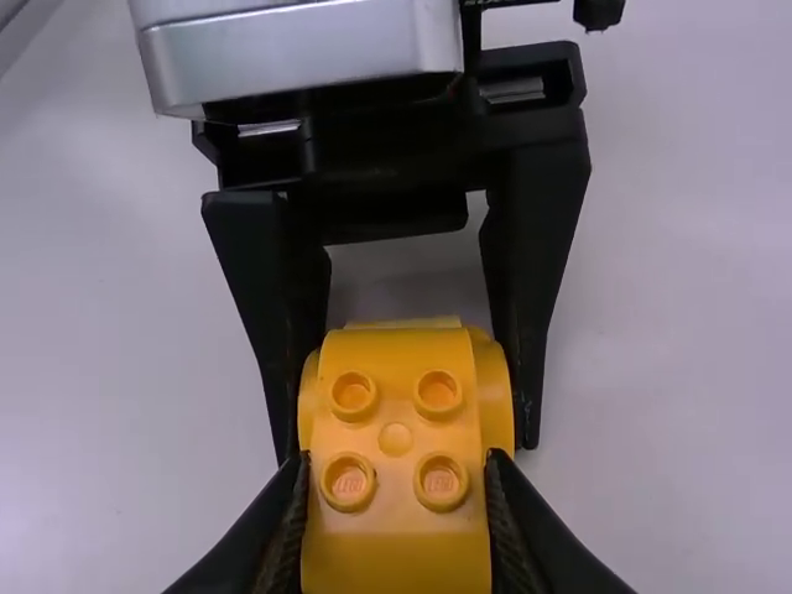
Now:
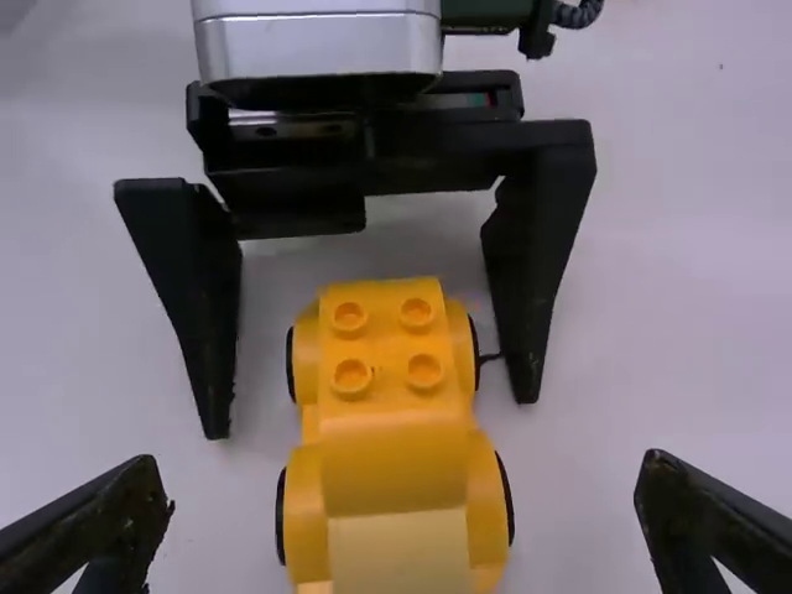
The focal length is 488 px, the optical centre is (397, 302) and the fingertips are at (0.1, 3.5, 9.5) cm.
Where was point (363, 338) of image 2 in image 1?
[369, 421]
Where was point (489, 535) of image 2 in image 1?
out of view
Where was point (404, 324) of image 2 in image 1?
[421, 407]
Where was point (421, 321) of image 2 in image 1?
[443, 405]
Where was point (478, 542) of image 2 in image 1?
out of view
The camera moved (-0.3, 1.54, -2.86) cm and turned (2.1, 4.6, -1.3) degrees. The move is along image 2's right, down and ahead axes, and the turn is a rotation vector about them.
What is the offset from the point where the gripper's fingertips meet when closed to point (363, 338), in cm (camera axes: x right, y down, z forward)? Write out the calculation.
Match in image 1: (369, 421)
Lens distortion: small
Without the rotation = (369, 421) rotated by (-2.1, -4.6, 1.3) degrees = (326, 440)
Parallax in y = 440 - 338 = 102 px
Pixels from centre = 440 - 302 = 138 px
Depth = (focal length * move down - pixels from centre * move ahead) / parallax = (488 * 1.54 - 138 * (-2.86)) / 102 = (751.52 - (-394.68)) / 102 = 1146.2 / 102 = 11.2 cm
Right of the camera = (x - centre x) * depth / focal length = (363 - 397) * 11.2 / 488 = -0.8 cm
Down from the camera = (y - centre y) * depth / focal length = (338 - 302) * 11.2 / 488 = 0.8 cm
From the fingertips = (right, down, depth) - fingertips = (-0.8, 0.8, 11.2) - (0.1, 3.5, 9.5) = (-0.9, -2.7, 1.7) cm
Between the fingers? no
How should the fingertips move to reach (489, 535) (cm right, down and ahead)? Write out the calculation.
Match in image 1: out of view, so can't triangulate
Estimated depth ~ 10.6 cm
Right of the camera = (x - centre x) * depth / focal length = (489 - 397) * 10.6 / 488 = 2.0 cm
Down from the camera = (y - centre y) * depth / focal length = (535 - 302) * 10.6 / 488 = 5.1 cm
From the fingertips = (right, down, depth) - fingertips = (2.0, 5.1, 10.6) - (0.1, 3.5, 9.5) = (1.9, 1.6, 1.1) cm
Between the fingers? no
